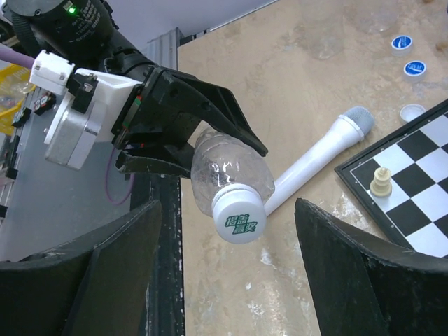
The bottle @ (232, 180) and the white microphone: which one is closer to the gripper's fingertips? The bottle
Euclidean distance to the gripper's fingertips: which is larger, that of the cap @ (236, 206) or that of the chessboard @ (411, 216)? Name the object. The chessboard
